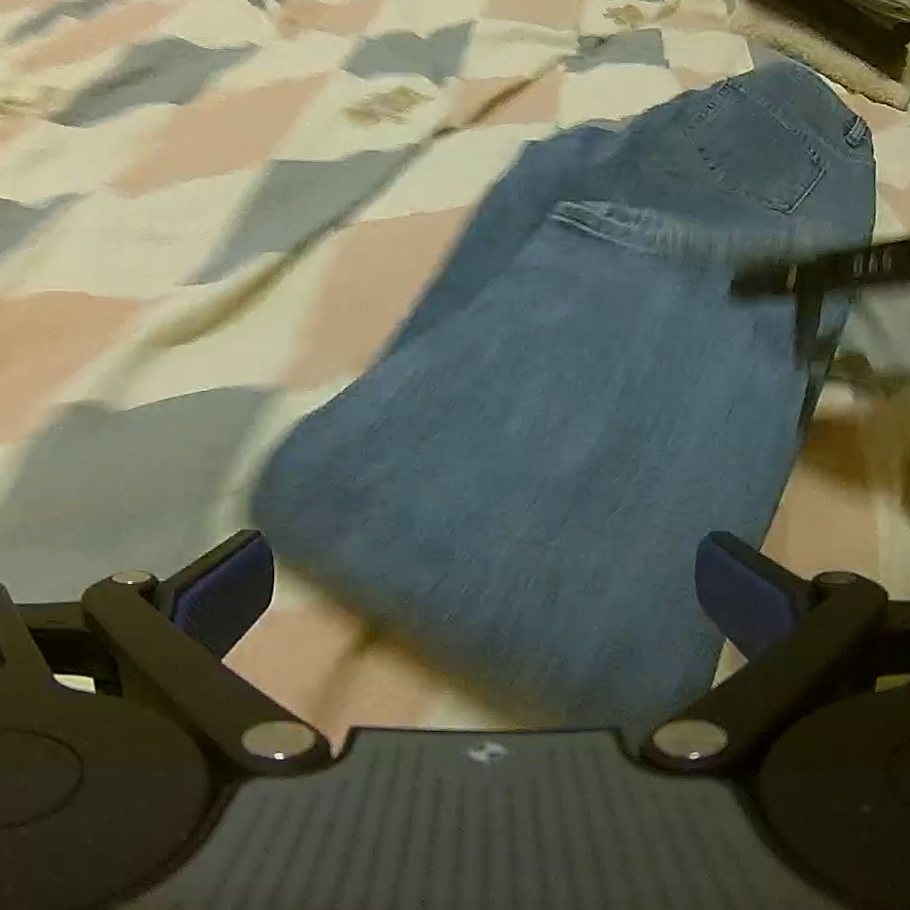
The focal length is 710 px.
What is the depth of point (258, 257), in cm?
40.6
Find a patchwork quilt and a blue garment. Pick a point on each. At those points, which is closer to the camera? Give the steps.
Patchwork quilt: at (115, 186), depth ~ 45.9 cm
Blue garment: at (512, 492), depth ~ 31.4 cm
Compare the depths: 31.4 < 45.9
Closer to the camera: blue garment
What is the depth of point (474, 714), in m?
0.249
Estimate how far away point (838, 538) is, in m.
0.314
